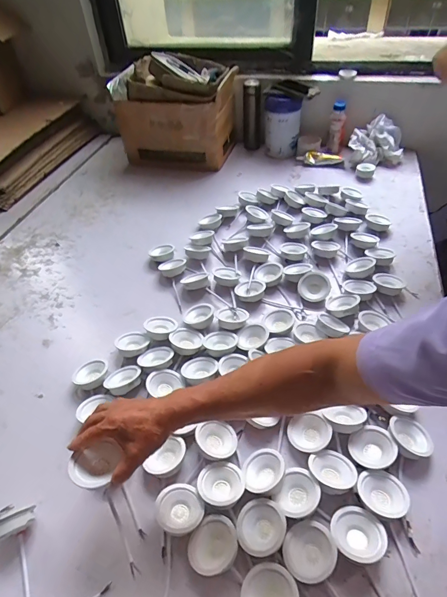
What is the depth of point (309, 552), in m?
0.482
